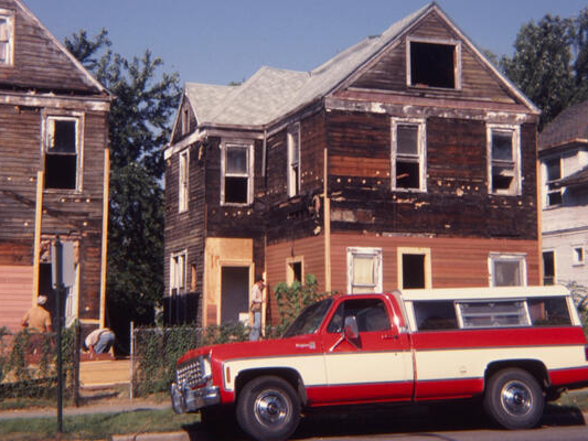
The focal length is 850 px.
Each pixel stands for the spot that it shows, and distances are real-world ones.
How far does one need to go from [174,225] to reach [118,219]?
10.8 metres

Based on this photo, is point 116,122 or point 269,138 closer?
point 269,138

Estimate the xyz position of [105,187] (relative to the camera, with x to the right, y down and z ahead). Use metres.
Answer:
(-4.98, -0.86, 22.50)

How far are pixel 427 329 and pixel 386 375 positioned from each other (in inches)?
36.2

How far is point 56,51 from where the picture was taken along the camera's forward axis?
74.6 feet

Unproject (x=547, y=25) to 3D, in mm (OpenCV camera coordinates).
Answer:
(15960, -12249, 53071)

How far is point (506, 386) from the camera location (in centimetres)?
1221

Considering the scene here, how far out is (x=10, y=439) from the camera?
39.1ft

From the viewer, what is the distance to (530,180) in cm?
2368

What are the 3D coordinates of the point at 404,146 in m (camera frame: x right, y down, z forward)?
(2.98, -2.01, 22.84)

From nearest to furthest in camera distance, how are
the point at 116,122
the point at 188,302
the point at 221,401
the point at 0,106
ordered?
the point at 221,401 → the point at 0,106 → the point at 188,302 → the point at 116,122

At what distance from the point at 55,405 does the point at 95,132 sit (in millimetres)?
9451

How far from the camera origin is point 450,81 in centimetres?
2382

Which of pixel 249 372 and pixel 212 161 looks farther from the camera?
pixel 212 161

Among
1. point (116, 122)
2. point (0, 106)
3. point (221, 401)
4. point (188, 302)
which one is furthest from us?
point (116, 122)

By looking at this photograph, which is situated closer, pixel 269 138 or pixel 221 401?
pixel 221 401

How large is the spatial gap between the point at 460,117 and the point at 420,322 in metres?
12.2

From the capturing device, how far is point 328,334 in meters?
11.7

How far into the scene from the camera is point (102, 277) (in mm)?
22232

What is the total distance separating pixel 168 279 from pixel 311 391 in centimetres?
1771

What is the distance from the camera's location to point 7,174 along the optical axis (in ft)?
71.6

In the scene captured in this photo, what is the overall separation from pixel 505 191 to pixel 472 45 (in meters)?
4.17

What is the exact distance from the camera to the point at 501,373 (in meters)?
12.3
